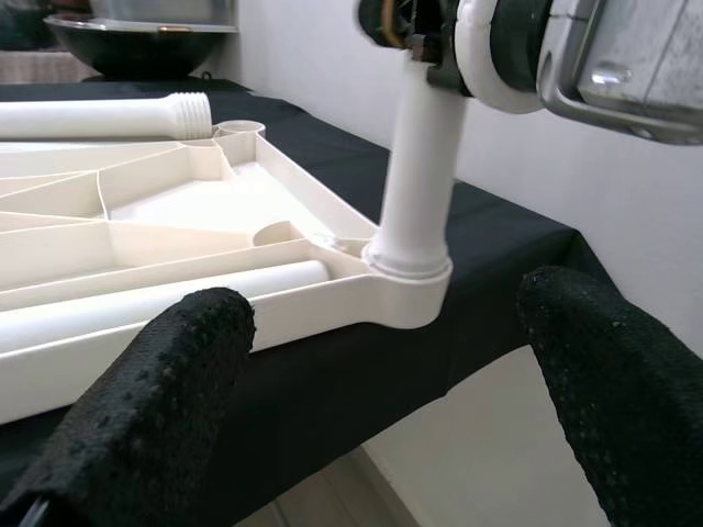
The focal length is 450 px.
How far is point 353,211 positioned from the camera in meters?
0.331

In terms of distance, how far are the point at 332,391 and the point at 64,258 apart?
17.8 cm

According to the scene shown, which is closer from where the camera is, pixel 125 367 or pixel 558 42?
pixel 125 367

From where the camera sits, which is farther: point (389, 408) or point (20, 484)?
point (389, 408)

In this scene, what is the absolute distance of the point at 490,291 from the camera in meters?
0.335

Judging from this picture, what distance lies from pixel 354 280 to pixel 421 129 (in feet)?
0.276

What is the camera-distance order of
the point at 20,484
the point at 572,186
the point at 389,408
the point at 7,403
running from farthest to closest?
the point at 572,186
the point at 389,408
the point at 7,403
the point at 20,484

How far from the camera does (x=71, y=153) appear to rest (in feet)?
1.299

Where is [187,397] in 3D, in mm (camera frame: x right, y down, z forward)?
(-26, 21, 68)

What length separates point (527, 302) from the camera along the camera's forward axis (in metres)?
0.096

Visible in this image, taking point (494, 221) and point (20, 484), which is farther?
point (494, 221)

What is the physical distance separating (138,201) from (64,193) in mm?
59

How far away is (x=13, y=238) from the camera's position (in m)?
0.251

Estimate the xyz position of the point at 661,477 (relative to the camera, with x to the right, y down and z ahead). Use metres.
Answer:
(0.041, 0.029, 0.061)

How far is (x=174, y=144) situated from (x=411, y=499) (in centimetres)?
71.0

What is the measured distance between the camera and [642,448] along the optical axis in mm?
64

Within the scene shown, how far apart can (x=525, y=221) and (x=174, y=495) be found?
0.413 m

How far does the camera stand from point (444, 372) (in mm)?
323

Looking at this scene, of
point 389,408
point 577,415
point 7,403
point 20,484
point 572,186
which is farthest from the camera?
point 572,186

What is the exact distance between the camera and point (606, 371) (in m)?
0.071

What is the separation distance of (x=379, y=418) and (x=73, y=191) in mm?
281

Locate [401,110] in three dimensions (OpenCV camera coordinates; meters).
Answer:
(0.022, -0.076, 0.220)

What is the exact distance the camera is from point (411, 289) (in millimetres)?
249
